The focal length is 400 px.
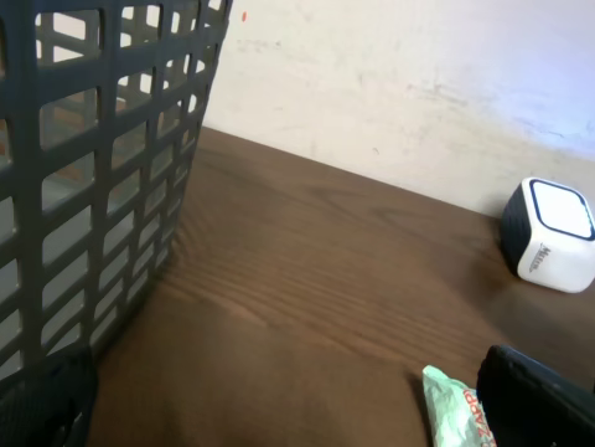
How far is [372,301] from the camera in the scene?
38.2cm

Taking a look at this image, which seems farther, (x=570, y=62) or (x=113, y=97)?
(x=570, y=62)

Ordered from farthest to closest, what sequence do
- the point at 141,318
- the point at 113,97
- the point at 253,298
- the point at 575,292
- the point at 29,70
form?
the point at 575,292 > the point at 253,298 > the point at 141,318 > the point at 113,97 > the point at 29,70

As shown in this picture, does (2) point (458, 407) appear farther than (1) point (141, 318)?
No

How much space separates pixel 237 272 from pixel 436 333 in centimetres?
18.9

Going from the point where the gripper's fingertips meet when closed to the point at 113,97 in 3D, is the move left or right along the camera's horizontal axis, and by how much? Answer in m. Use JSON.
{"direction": "left", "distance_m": 0.062}

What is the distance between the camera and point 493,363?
91mm

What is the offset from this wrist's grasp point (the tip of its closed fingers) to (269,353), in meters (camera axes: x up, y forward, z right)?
(-0.064, 0.208, -0.018)

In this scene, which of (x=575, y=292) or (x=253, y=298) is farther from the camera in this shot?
(x=575, y=292)

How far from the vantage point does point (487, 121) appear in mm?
548

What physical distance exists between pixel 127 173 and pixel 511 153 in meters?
0.542

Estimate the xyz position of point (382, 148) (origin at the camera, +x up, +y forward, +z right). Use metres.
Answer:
(0.110, 0.593, 0.123)

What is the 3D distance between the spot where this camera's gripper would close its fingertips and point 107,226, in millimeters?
121

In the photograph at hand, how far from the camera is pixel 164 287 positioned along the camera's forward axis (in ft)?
1.083

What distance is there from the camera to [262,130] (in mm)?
613

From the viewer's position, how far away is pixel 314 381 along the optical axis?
292 mm

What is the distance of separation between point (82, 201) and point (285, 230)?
0.987ft

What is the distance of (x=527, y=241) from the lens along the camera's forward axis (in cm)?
46.4

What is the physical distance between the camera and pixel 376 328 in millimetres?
353

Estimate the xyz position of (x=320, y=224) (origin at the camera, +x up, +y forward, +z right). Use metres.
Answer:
(-0.001, 0.472, 0.026)

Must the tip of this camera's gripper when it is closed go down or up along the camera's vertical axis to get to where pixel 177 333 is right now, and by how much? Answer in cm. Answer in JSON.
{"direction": "down", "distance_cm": 4.8}

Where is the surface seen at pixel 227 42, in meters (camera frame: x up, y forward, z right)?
(0.254, 0.562, -0.099)

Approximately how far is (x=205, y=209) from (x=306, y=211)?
0.122m

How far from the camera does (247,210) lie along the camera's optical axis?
456mm

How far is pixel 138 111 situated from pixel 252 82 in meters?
0.448

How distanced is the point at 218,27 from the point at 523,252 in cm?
41.7

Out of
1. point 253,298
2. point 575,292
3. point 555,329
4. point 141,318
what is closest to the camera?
point 141,318
